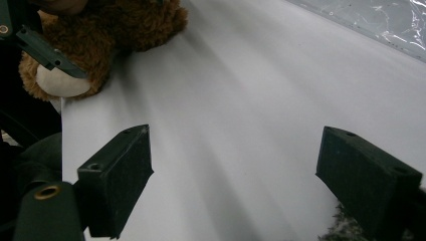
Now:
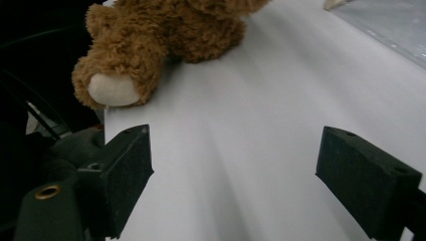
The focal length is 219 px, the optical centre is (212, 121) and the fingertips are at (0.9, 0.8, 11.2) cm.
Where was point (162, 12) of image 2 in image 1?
[101, 4]
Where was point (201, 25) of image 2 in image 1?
[140, 12]
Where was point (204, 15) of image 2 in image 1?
[141, 2]
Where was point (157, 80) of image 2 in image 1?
[106, 68]
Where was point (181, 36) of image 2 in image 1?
[124, 25]
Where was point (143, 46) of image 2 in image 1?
[85, 35]
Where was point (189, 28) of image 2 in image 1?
[129, 16]
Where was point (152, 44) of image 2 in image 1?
[95, 34]
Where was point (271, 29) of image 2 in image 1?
[211, 11]
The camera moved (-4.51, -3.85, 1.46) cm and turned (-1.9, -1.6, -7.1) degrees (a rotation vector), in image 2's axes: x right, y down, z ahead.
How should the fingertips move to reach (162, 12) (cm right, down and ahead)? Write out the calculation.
Match in image 1: (101, 4)
Lens distortion: small
With the camera's turn undone = (101, 4) rotated by (1.9, 1.6, 7.1) degrees = (122, -17)
Disparity in x = 122 - 162 = -40 px
Pixels from centre = 122 - 212 = -90 px
Depth = (focal length * move right - pixels from centre * move ahead) / disparity = (219 * (-4.51) - (-90) * 1.46) / (-40) = (-987.69 - (-131.4)) / (-40) = -856.29 / (-40) = 21.4 cm
Right of the camera = (x - centre x) * depth / focal length = (162 - 212) * 21.4 / 219 = -4.9 cm
Down from the camera = (y - centre y) * depth / focal length = (12 - 121) * 21.4 / 219 = -10.7 cm
Offset = (right, down, depth) - fingertips = (-4.9, -10.7, 21.4) - (0.9, 0.8, 11.2) = (-5.8, -11.5, 10.2) cm
If I closed now, would that point be between the fingertips? no
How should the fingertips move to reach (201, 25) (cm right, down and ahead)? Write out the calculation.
Match in image 1: (140, 12)
Lens distortion: small
With the camera's turn undone = (140, 12) rotated by (1.9, 1.6, 7.1) degrees = (160, -4)
Disparity in x = 160 - 201 = -41 px
Pixels from centre = 160 - 212 = -52 px
Depth = (focal length * move right - pixels from centre * move ahead) / disparity = (219 * (-4.51) - (-52) * 1.46) / (-41) = (-987.69 - (-75.92)) / (-41) = -911.77 / (-41) = 22.2 cm
Right of the camera = (x - centre x) * depth / focal length = (201 - 212) * 22.2 / 219 = -1.1 cm
Down from the camera = (y - centre y) * depth / focal length = (25 - 121) * 22.2 / 219 = -9.7 cm
Offset = (right, down, depth) - fingertips = (-1.1, -9.7, 22.2) - (0.9, 0.8, 11.2) = (-2.0, -10.5, 11.0) cm
If I closed now, would that point be between the fingertips? no
